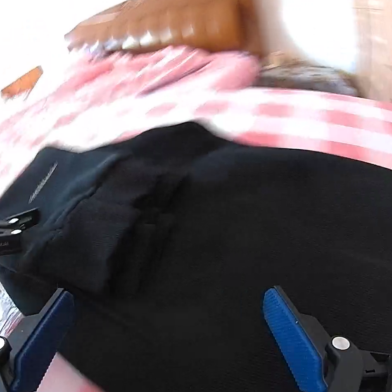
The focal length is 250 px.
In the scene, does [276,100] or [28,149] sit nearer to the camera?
[276,100]

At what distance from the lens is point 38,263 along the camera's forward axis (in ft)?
0.690

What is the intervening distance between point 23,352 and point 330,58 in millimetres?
1833

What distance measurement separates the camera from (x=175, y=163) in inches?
11.15

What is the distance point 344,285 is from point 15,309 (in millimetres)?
305

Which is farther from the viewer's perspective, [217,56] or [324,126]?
[217,56]

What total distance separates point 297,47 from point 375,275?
1.701 m

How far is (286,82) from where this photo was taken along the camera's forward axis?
123.1 cm

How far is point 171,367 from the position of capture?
0.128 meters

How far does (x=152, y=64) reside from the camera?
133.8cm

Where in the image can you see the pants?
(251, 259)

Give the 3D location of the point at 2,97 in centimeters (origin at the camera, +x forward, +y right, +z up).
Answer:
(269.4, -268.1, 152.3)

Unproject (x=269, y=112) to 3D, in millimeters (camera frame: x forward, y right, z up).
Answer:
(394, 122, 138)

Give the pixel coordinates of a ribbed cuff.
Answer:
(107, 238)

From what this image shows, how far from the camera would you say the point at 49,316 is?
0.254 ft

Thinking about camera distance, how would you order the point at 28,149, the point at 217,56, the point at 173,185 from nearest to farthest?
1. the point at 173,185
2. the point at 28,149
3. the point at 217,56

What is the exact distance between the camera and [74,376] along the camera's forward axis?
5.51 inches

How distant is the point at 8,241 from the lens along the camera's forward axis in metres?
0.185

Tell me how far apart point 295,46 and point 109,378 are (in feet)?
5.929
